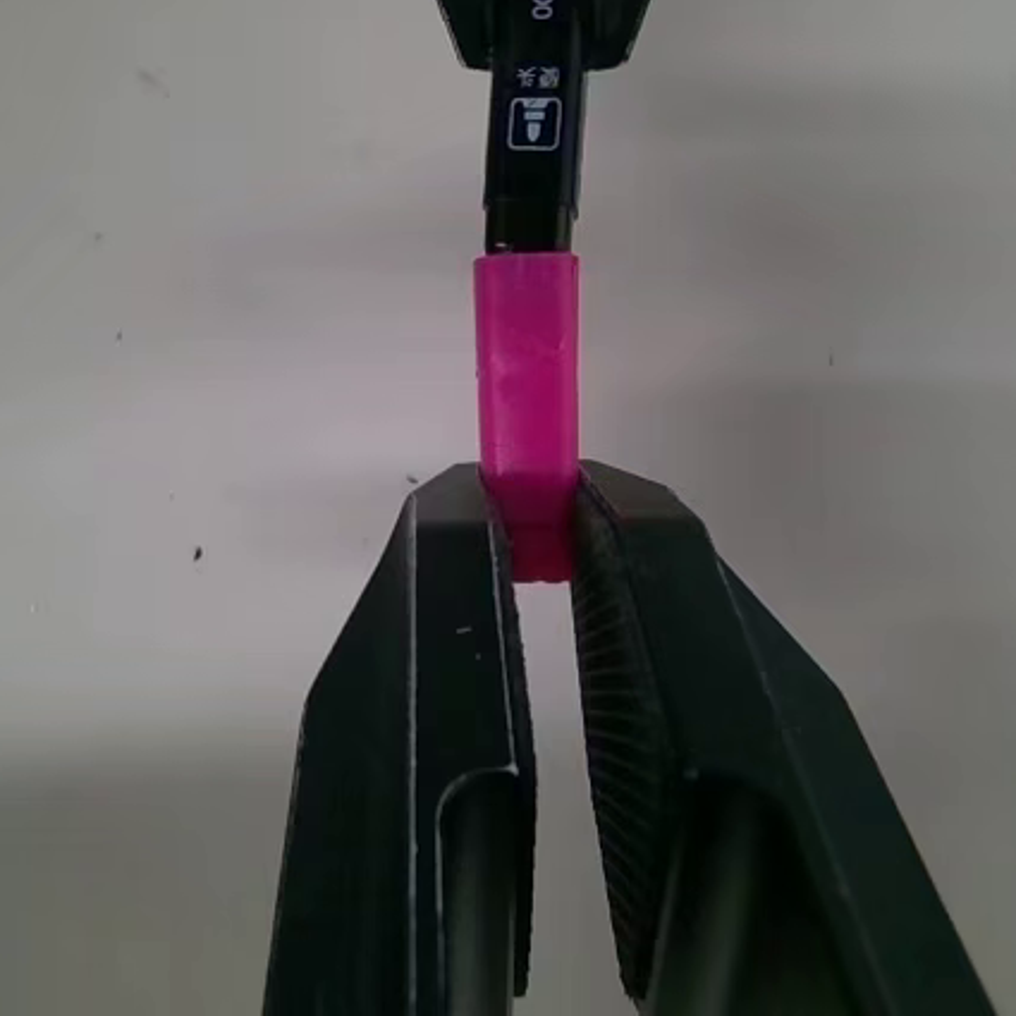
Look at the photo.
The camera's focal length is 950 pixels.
the bright pink cap end-to-end length (m) = 0.033
the bright pink cap depth estimate (m) = 0.094
distance from the bright pink cap to the barrel (m) = 0.023
